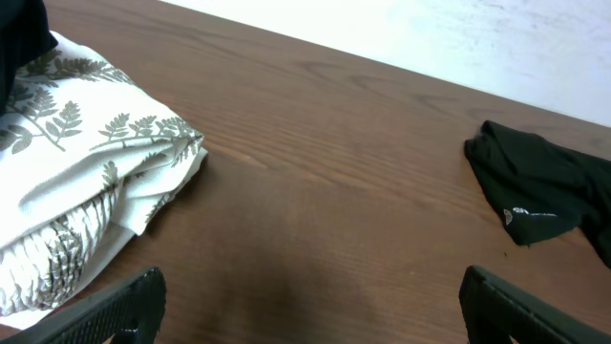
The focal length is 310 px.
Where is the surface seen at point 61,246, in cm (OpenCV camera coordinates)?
(-12.1, 3.6, 15.0)

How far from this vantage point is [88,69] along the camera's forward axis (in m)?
0.21

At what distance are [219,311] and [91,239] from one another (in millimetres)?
96

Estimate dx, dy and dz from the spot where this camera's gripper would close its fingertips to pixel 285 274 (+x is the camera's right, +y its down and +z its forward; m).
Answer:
(-0.016, 0.047, 0.149)

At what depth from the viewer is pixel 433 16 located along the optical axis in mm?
523

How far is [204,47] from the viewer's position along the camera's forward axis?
47.2cm

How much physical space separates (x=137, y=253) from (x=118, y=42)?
1.115 feet

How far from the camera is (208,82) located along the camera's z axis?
16.05 inches

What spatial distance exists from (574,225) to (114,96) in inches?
18.36

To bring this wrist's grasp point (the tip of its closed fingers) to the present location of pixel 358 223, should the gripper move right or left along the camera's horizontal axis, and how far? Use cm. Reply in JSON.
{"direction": "right", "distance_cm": 5.0}

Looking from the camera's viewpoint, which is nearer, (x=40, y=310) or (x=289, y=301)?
(x=40, y=310)

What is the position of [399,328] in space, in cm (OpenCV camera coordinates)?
(7.0, 11.9, 23.5)

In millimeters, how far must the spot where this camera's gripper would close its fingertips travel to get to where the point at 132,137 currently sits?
129

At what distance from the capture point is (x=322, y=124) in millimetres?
397

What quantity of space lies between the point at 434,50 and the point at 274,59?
0.968 ft

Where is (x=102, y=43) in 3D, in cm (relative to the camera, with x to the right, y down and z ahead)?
(-27.8, -17.4, 41.5)

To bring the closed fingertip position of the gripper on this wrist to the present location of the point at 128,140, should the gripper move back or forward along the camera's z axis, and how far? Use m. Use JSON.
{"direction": "forward", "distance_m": 0.067}

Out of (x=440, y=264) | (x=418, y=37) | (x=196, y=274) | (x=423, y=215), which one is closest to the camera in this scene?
(x=196, y=274)

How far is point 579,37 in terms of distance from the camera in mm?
520

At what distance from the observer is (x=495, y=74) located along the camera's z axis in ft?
1.89

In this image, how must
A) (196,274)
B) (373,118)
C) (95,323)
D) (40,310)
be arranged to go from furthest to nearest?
1. (373,118)
2. (196,274)
3. (40,310)
4. (95,323)

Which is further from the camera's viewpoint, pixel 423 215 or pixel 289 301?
pixel 423 215

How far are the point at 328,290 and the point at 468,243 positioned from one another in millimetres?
163

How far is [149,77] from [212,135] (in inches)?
5.12

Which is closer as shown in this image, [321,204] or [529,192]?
[321,204]

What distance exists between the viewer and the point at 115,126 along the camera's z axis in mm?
168

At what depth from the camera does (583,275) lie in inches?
12.48
